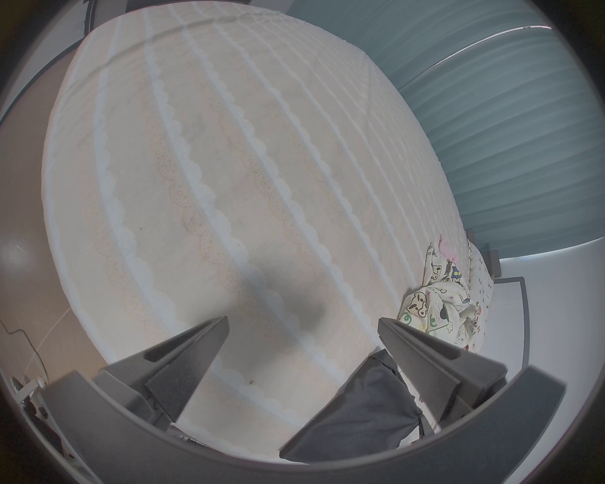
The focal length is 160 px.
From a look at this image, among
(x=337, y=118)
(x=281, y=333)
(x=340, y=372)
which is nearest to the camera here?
(x=281, y=333)

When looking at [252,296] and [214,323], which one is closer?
[214,323]

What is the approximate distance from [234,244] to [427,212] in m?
0.512

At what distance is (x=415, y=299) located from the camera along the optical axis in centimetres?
23.4

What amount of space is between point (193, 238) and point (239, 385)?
0.138 meters

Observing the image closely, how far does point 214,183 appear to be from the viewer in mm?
135

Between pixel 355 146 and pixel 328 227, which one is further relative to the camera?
pixel 355 146

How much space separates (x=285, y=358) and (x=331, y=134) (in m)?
0.306

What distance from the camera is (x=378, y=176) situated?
0.279 meters

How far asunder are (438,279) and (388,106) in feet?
1.950

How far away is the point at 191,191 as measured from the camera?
0.123 m

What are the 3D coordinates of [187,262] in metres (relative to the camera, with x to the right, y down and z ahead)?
(-0.091, 0.016, 0.115)

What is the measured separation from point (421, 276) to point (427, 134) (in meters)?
1.351

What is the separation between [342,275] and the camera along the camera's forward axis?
194 mm

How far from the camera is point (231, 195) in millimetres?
142

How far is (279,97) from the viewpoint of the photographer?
7.49 inches

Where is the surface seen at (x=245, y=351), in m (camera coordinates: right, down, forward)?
(-0.049, 0.097, 0.125)

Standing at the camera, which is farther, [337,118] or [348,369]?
[337,118]

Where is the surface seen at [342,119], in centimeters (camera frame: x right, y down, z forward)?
(7.7, -22.7, 25.6)

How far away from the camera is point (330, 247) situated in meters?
0.191

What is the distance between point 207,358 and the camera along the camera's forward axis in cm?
6.7

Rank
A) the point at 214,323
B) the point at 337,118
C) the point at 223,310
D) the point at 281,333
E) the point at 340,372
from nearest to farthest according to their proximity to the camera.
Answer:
the point at 214,323
the point at 223,310
the point at 281,333
the point at 340,372
the point at 337,118

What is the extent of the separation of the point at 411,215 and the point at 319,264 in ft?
0.945
